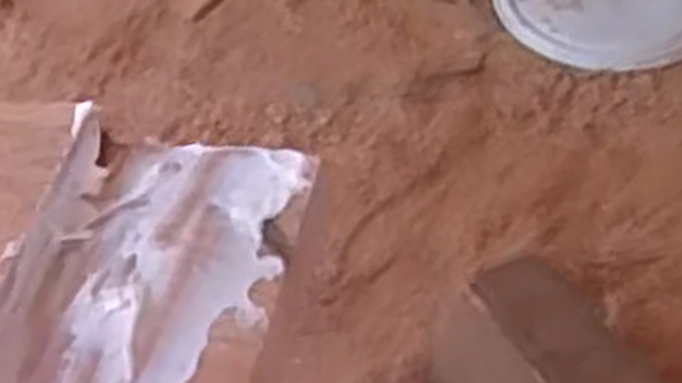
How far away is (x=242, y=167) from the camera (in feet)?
0.846

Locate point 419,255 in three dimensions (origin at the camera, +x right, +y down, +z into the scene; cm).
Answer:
(5.2, 4.3, 78.2)

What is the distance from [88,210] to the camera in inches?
10.29

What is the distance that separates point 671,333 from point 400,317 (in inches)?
6.56

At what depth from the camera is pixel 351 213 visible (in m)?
0.799

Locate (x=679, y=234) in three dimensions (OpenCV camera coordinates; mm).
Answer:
(222, 28, 782)

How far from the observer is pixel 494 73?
0.898 meters

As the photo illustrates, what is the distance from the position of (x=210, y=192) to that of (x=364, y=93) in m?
0.635

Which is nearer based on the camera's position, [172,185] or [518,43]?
[172,185]

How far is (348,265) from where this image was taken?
2.546 ft

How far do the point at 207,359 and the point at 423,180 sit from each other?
23.86 inches

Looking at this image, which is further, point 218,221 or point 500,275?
point 500,275

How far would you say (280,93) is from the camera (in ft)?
2.901

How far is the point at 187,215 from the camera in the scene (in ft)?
0.832

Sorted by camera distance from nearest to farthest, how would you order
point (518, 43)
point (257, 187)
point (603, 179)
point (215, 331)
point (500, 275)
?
point (215, 331)
point (257, 187)
point (500, 275)
point (603, 179)
point (518, 43)

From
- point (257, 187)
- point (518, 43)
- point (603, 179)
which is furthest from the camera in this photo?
point (518, 43)

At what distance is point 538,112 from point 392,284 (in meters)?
0.194

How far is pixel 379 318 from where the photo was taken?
748 millimetres

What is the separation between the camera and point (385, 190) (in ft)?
2.674

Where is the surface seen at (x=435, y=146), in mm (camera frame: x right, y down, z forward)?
(68, -32, 847)

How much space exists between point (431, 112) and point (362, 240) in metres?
0.133

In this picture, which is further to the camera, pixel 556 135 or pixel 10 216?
pixel 556 135

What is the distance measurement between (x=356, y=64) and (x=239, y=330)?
69.1 cm
